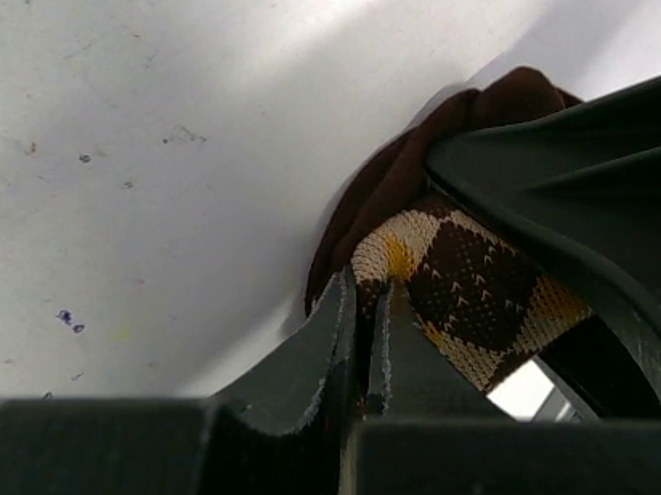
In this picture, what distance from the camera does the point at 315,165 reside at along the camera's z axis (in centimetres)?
16.0

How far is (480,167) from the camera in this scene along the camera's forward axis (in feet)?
0.50

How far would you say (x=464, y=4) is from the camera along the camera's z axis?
6.96 inches

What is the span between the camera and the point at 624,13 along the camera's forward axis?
0.23 metres

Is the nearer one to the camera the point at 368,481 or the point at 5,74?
the point at 368,481

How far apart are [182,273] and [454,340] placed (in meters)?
0.06

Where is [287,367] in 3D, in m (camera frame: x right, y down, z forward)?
(-0.006, 0.017, 0.092)

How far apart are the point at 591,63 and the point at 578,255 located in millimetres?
143

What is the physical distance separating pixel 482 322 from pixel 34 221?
9.2 centimetres

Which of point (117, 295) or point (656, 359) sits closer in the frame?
point (656, 359)

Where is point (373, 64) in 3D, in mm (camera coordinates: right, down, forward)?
(11, -48, 162)

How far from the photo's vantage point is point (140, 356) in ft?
0.47

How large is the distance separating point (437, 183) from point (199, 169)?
0.06 m

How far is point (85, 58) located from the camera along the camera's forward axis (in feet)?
0.39

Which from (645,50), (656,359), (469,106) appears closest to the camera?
(656,359)

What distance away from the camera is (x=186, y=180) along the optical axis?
0.14 m

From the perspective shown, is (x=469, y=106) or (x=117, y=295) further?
(x=469, y=106)

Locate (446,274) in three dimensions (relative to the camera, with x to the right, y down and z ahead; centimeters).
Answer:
(2.6, 0.6, 13.9)

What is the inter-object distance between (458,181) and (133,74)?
0.249 feet

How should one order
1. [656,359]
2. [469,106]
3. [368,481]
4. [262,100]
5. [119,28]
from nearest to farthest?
[368,481]
[656,359]
[119,28]
[262,100]
[469,106]

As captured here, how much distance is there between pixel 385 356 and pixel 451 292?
4.7 cm

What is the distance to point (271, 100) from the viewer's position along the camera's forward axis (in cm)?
14.6

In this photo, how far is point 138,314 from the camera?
5.55 inches
